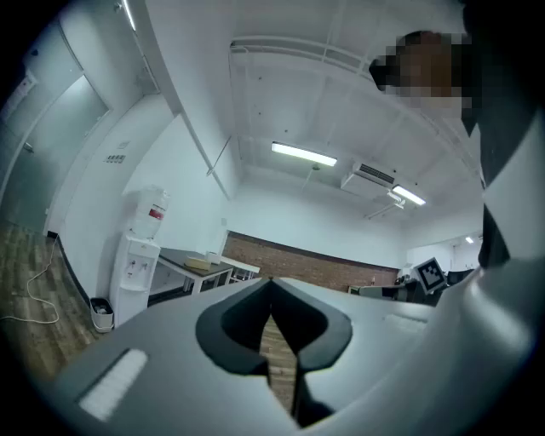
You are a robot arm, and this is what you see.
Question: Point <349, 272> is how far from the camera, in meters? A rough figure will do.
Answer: 2.96 m

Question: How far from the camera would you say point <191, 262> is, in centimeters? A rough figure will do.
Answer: 101 cm

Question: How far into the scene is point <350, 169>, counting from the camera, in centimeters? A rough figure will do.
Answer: 260 cm

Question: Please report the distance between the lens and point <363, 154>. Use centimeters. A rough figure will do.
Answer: 214 cm

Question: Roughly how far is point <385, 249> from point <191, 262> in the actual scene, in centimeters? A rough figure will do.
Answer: 460 cm

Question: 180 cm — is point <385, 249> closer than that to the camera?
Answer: No

